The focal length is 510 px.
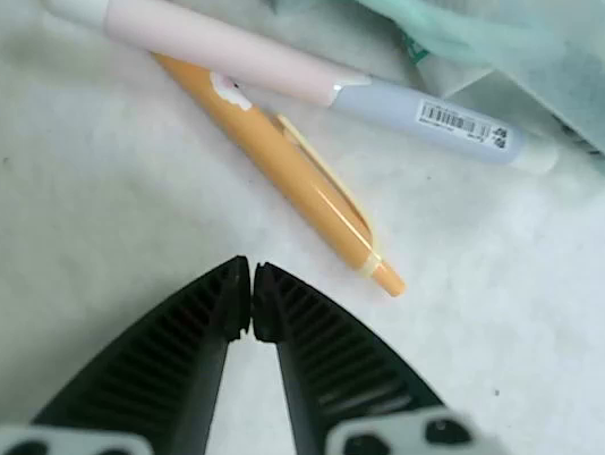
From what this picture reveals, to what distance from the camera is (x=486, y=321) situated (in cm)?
14.2

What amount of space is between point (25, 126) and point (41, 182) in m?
0.01

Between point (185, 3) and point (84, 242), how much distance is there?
68 mm

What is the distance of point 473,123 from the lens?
0.439 ft

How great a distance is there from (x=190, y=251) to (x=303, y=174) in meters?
0.04

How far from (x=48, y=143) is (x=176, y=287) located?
4.9cm

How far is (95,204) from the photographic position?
0.13 meters

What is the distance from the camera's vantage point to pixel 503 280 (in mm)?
143

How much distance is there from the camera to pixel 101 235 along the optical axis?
12.9 cm

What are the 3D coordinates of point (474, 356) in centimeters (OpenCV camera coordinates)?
(4.6, 3.5, 14.0)

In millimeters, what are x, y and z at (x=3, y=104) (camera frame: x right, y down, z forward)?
(-75, -31, 127)

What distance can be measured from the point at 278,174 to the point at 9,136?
2.66 inches

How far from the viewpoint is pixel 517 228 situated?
0.14m

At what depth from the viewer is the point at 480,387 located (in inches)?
5.50

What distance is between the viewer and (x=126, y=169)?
129mm

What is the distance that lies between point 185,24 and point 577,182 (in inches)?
4.56

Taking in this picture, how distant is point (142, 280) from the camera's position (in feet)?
0.42

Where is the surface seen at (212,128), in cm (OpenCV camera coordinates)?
(-2.4, -2.6, 13.5)
